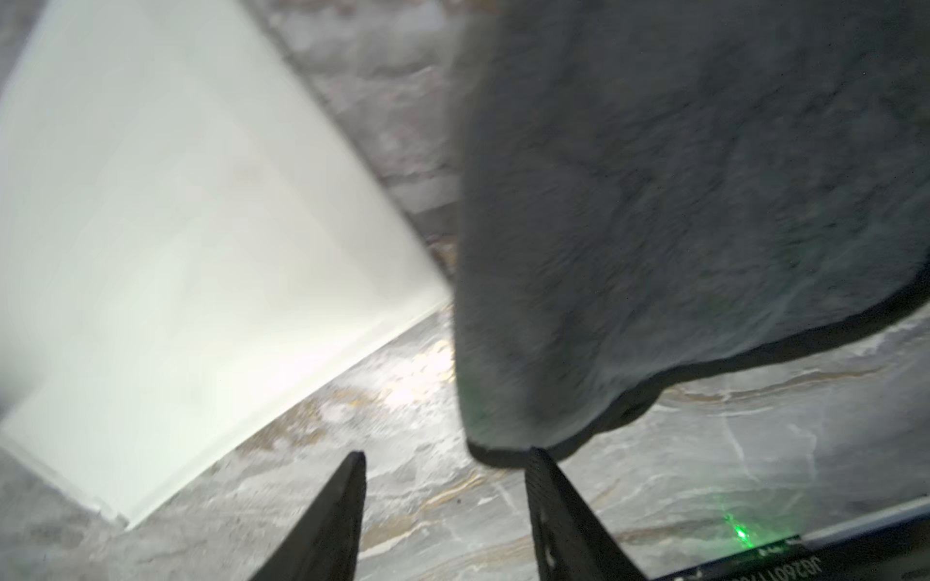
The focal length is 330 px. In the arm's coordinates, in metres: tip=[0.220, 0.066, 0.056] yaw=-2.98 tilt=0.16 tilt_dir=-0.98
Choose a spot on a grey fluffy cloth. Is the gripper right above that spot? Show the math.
Grey fluffy cloth: at (695, 190)
Spot straight below the gripper: (464, 376)
Gap right in the image ≈ 0.076 m
Gap up in the image ≈ 0.073 m
Image right, in the arm's axes = (cos(yaw), sin(yaw)) = (cos(-2.98), sin(-2.98)) = (-0.987, -0.161)
Image up, in the arm's axes = (-sin(yaw), cos(yaw)) = (0.161, -0.987)
Move = gap right × image right + gap up × image up = 0.076 × (-0.987, -0.161) + 0.073 × (0.161, -0.987) = (-0.063, -0.084) m
Target = tip + move = (0.220, 0.066) + (-0.063, -0.084) = (0.157, -0.018) m
Length of the move = √((-0.063)² + (-0.084)²) = 0.105 m
Lined up (within 0.02 m)? 0.105 ≥ 0.02, so no
